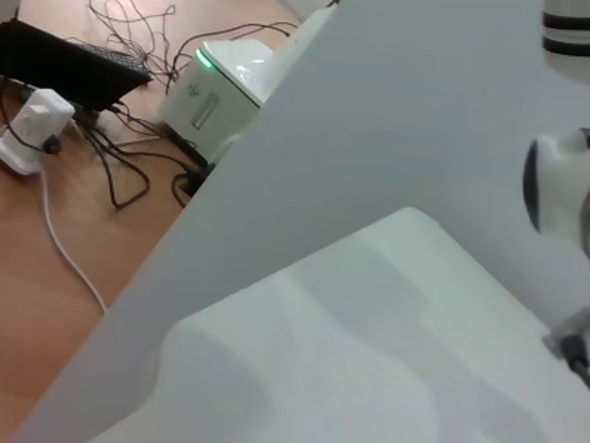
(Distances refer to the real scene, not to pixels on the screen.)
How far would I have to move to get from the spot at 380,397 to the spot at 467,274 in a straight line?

0.25 m

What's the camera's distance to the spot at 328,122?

0.81 m

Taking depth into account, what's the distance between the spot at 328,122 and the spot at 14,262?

1.01 m

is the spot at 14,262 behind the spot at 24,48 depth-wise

no

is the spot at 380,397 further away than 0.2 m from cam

yes

